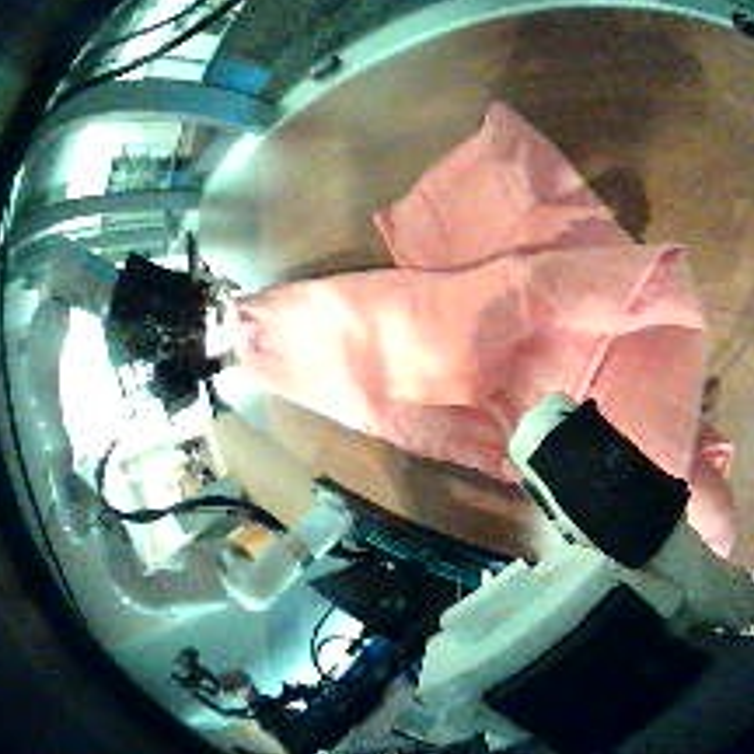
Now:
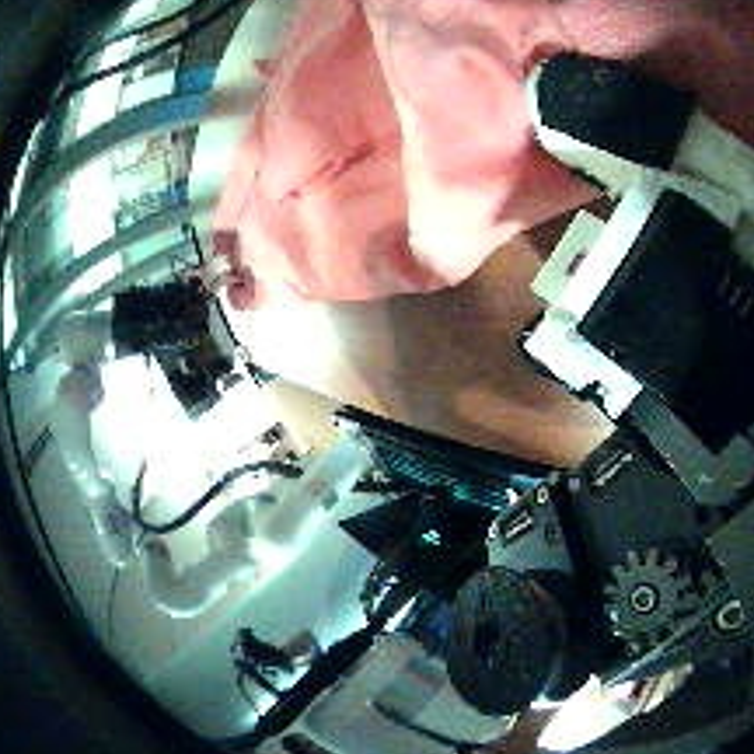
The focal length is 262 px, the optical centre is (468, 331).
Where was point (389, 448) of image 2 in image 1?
[365, 523]
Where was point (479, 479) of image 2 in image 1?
[459, 563]
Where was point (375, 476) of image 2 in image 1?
[344, 542]
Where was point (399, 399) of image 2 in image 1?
[427, 512]
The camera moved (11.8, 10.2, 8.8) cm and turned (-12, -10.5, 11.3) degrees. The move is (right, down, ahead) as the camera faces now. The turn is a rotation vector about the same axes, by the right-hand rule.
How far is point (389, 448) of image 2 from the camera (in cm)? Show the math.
Same point in image 1: (365, 523)
Lens distortion: too large to triangulate
Depth ~ 48.2 cm
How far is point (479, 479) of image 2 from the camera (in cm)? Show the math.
Same point in image 1: (459, 563)
Lens distortion: too large to triangulate
Depth ~ 36.4 cm
